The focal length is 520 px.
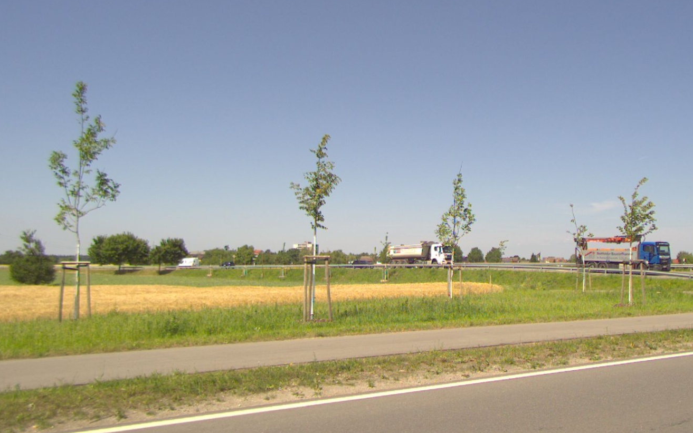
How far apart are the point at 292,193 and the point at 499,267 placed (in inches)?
1737

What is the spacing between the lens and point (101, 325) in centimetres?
1159

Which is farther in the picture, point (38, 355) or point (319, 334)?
point (319, 334)

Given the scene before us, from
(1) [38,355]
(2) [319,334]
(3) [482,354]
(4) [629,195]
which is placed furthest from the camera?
(4) [629,195]

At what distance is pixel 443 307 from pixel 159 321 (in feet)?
26.5

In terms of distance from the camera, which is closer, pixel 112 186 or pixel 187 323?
pixel 187 323

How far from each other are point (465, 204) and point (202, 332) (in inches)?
625

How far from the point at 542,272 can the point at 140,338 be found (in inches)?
1746

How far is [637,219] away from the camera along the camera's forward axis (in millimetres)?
19350

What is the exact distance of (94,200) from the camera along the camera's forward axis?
16.5 meters

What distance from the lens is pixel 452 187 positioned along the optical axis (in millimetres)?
24134

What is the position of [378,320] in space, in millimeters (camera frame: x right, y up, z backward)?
(854, -2580, -13276)

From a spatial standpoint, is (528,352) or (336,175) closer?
(528,352)

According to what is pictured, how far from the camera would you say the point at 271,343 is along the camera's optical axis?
994 centimetres

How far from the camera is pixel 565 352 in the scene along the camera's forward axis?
7695 mm

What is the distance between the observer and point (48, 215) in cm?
1614

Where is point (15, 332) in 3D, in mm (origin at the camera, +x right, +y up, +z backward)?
(-6552, -2262, -11117)

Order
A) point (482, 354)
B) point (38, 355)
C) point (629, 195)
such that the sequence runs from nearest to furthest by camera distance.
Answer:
point (482, 354) < point (38, 355) < point (629, 195)

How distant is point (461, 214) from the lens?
24521mm

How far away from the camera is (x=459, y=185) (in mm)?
24627

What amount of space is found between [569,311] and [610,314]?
1159mm

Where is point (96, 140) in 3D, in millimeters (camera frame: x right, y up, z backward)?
(-7365, 2144, -16752)

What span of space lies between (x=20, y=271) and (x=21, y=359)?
219 feet
